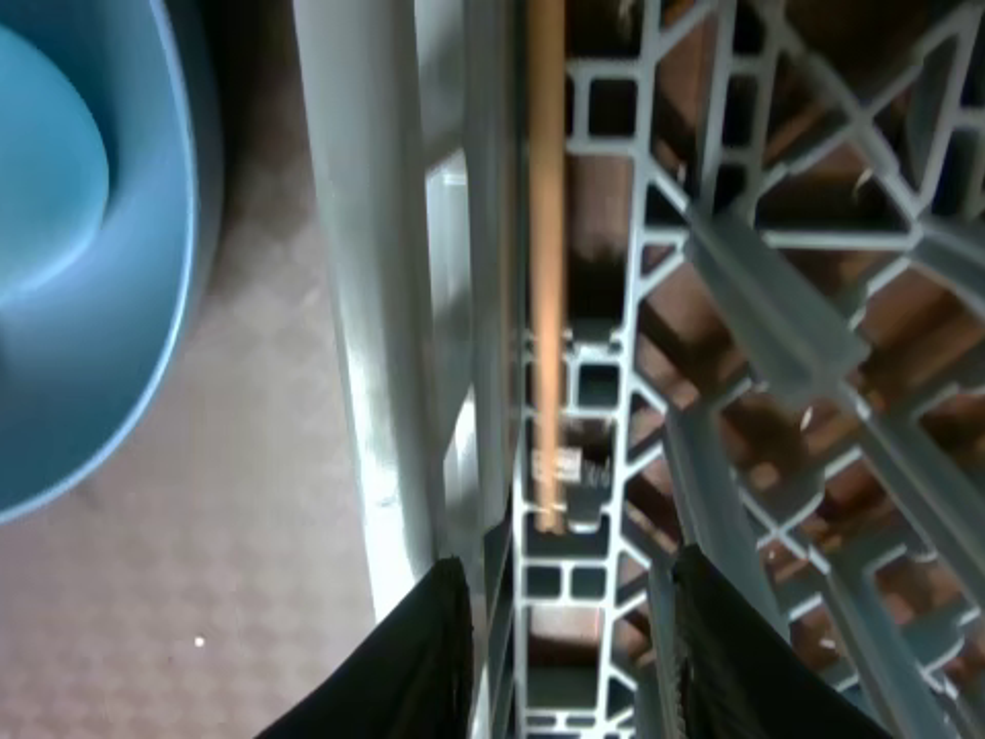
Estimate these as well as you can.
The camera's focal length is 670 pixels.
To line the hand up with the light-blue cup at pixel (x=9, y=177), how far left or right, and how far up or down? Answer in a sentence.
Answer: To aim the arm at the light-blue cup at pixel (x=9, y=177), jog it 105 millimeters to the left and 52 millimeters up.
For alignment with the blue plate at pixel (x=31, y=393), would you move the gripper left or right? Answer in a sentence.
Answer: The lateral correction needed for the blue plate at pixel (x=31, y=393) is to the left.
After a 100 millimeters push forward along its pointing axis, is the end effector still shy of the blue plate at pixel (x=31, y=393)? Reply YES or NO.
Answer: NO
